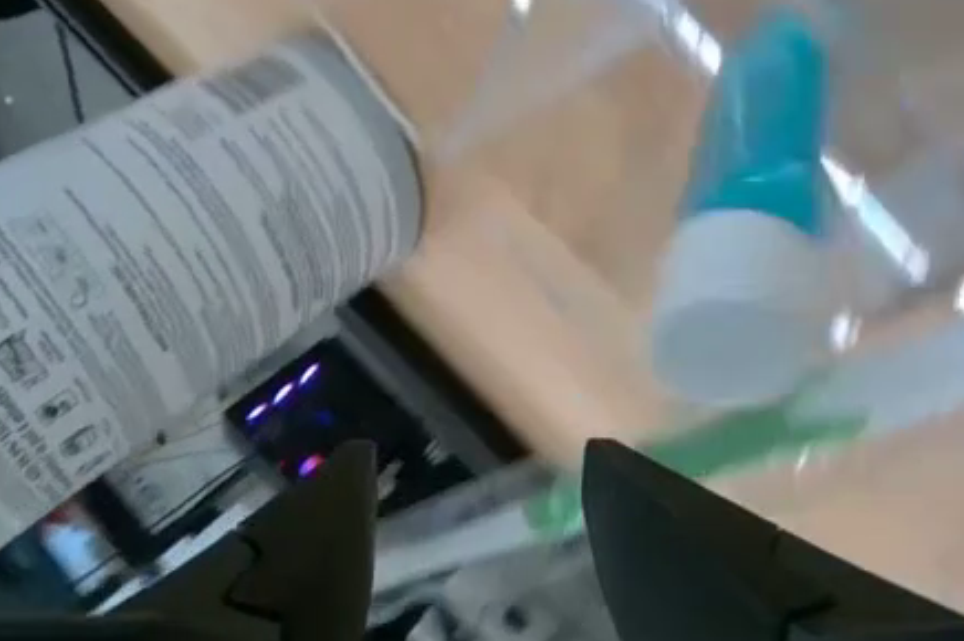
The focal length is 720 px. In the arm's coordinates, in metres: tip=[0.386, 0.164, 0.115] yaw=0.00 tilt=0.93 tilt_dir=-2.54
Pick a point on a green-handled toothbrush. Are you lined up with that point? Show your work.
Green-handled toothbrush: pixel (735, 447)
Where the gripper would land if it went straight down: (832, 168)
Offset right in the picture ~ 0.025 m (measured in the arm's xy plane; from this camera angle, the point appears left of the landing spot)
Offset up in the picture ~ -0.006 m
Picture right, in the arm's axes = (cos(yaw), sin(yaw)) = (cos(0.00), sin(0.00)) = (1.000, 0.000)
Picture up, in the arm's axes = (-sin(yaw), cos(yaw)) = (0.000, 1.000)
Move = offset right * picture right + offset up * picture up = 0.025 * (1.000, 0.000) + (-0.006) * (0.000, 1.000) = (0.025, -0.006) m
Target = tip + move = (0.386, 0.164) + (0.025, -0.006) = (0.411, 0.158) m
Distance to move = sqrt(0.025**2 + (-0.006)**2) = 0.026 m
Lined up (within 0.02 m)? 0.026 >= 0.02, so no
